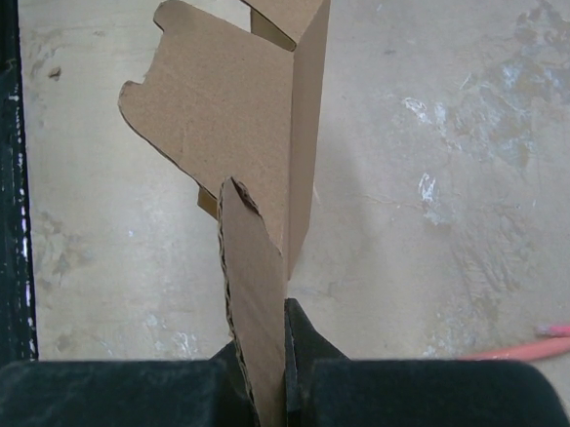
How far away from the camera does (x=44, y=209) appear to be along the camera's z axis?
0.40m

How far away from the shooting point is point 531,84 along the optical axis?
369 mm

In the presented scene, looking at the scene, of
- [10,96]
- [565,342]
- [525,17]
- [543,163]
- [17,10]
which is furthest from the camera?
[17,10]

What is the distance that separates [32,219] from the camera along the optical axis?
398 millimetres

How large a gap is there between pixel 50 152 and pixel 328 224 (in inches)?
11.21

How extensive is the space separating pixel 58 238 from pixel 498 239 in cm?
38.2

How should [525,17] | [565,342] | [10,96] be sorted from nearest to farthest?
[565,342]
[525,17]
[10,96]

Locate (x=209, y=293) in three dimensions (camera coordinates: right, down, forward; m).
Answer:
(-0.063, 0.067, 0.353)

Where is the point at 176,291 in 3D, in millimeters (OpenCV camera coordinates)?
(-92, 66, 357)

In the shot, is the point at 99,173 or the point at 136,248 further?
the point at 99,173

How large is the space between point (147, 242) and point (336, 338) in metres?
0.18

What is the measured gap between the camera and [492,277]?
325 mm

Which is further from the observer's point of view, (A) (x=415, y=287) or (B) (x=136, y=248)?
(B) (x=136, y=248)

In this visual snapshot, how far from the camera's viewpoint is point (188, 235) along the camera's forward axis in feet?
1.22

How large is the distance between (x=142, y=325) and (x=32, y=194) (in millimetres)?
175

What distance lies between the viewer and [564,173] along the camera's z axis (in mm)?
342

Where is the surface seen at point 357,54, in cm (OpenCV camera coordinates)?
(6.9, -15.1, 40.3)

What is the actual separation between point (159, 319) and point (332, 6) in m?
0.34

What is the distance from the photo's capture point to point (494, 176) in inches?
13.74

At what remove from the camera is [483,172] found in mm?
351

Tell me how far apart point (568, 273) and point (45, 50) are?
545 mm

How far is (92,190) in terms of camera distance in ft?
1.31

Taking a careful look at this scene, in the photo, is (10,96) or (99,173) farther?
(10,96)
